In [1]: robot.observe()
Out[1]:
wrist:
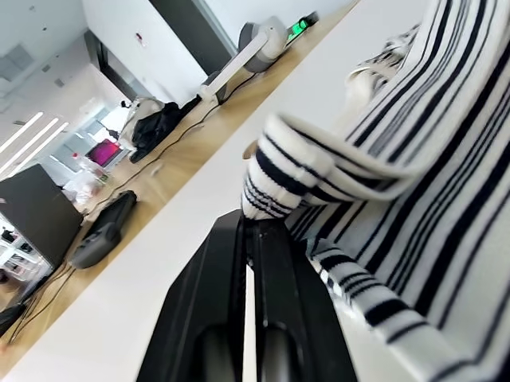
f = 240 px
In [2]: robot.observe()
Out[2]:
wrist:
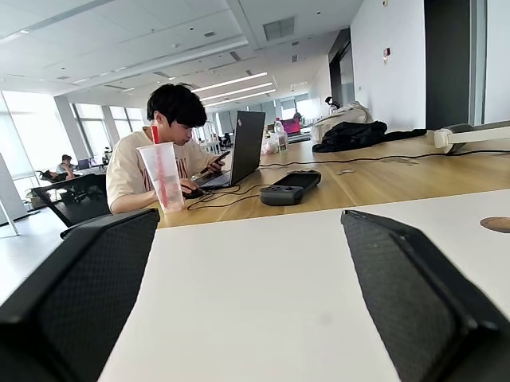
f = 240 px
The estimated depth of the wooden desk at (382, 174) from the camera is 23.5 inches.
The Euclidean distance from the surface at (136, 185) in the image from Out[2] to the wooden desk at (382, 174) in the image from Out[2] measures 33.2 inches.
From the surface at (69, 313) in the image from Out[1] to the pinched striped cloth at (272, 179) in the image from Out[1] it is 16.3 inches.
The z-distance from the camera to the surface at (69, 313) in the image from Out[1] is 13.4 inches.
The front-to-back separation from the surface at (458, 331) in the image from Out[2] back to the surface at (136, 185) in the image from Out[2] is 35.0 inches.
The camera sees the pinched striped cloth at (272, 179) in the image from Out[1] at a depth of 2.7 inches.
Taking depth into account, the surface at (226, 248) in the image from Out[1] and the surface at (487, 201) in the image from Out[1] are 4.7 inches apart.
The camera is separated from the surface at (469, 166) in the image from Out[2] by 20.5 inches.
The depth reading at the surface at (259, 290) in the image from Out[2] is 10.2 inches.
